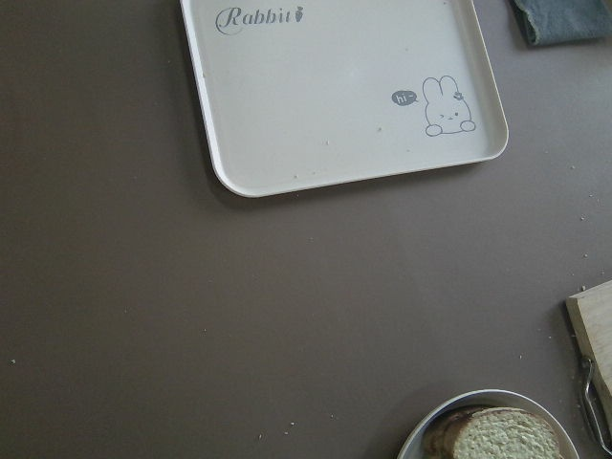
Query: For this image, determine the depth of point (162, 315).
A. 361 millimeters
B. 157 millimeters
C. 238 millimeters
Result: A
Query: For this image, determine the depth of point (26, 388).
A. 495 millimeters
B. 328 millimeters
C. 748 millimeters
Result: B
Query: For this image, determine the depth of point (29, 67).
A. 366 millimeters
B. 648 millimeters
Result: A
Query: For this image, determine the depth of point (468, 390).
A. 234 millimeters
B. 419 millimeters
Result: B
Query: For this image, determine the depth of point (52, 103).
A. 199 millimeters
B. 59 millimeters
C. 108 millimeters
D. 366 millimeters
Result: D
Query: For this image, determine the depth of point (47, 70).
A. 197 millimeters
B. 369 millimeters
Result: B
